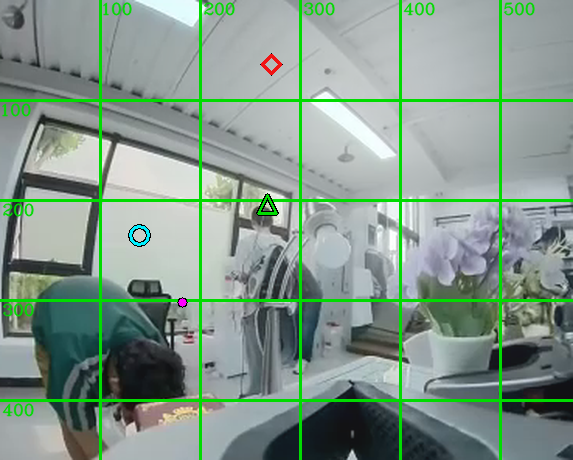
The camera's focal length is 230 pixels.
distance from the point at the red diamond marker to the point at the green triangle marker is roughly 2.08 m
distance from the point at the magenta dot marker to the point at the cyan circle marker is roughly 0.91 m
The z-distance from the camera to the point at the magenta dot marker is 2.78 m.
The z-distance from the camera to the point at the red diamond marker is 1.89 m.
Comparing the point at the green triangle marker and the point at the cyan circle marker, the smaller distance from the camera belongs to the point at the cyan circle marker.
